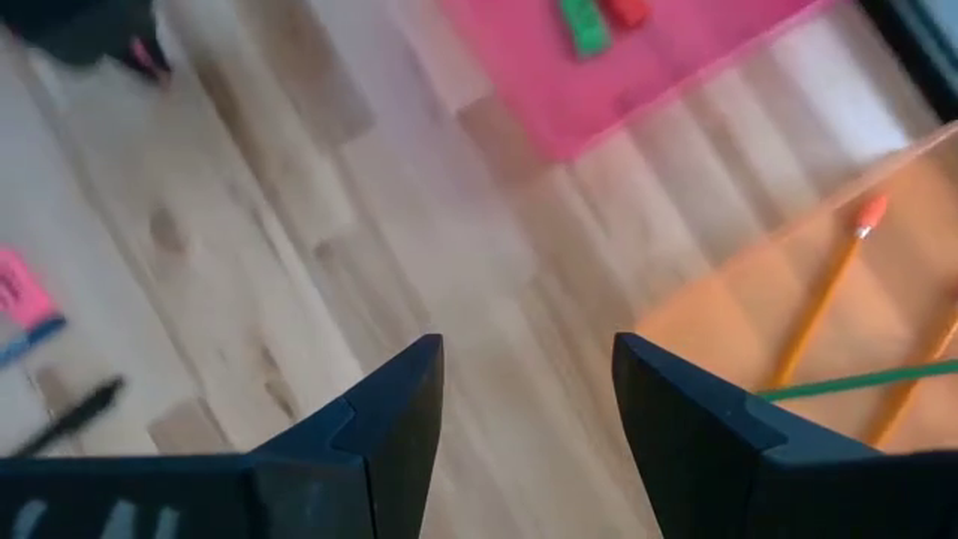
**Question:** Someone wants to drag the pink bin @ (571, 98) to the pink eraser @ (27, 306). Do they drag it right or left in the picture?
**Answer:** left

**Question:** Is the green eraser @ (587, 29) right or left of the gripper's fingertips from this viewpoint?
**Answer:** right

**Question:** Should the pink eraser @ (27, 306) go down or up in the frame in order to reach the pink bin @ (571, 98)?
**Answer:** up

